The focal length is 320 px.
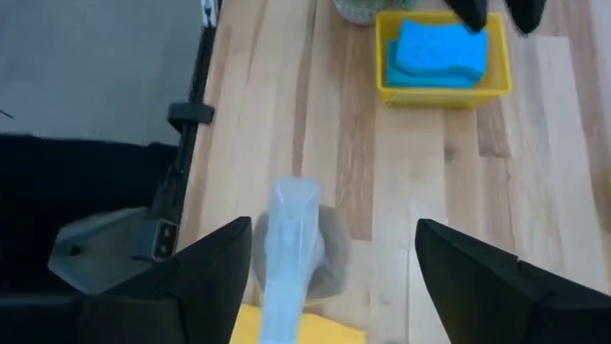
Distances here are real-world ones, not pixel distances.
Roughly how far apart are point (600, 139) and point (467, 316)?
1.542 feet

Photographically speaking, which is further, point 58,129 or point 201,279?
point 58,129

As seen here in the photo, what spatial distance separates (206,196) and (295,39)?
25.0 centimetres

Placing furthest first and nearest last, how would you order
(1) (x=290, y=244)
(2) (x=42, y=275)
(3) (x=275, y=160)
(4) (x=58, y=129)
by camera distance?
(4) (x=58, y=129)
(2) (x=42, y=275)
(3) (x=275, y=160)
(1) (x=290, y=244)

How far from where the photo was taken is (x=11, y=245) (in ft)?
2.014

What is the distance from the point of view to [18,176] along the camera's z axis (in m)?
0.614

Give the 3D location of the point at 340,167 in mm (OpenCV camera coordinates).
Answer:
(44, -6, 406)

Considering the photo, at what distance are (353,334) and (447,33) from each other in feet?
1.192

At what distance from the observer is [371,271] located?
14.51 inches

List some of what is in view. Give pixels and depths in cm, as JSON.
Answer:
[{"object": "small yellow tray", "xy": [443, 94], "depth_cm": 37.9}]

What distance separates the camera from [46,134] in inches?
52.65

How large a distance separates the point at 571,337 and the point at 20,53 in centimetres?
200.5

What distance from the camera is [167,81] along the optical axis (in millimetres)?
1377

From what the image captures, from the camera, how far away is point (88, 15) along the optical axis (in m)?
1.502

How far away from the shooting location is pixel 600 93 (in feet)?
1.387

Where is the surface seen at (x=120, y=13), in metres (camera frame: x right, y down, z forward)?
(-0.855, -0.730, 1.499)

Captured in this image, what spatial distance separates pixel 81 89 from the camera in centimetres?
139.2

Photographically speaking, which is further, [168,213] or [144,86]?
[144,86]
